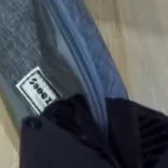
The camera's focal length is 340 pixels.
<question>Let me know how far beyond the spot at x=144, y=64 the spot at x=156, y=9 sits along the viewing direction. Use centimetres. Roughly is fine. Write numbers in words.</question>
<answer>five centimetres</answer>
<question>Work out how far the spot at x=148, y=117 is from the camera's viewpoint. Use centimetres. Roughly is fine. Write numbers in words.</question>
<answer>fifteen centimetres</answer>
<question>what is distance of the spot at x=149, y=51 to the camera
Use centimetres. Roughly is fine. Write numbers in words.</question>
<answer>thirty-two centimetres</answer>
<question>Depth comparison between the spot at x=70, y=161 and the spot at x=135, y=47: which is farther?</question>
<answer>the spot at x=135, y=47</answer>
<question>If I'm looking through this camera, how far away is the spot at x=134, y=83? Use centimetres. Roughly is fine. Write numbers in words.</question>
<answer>twenty-nine centimetres</answer>
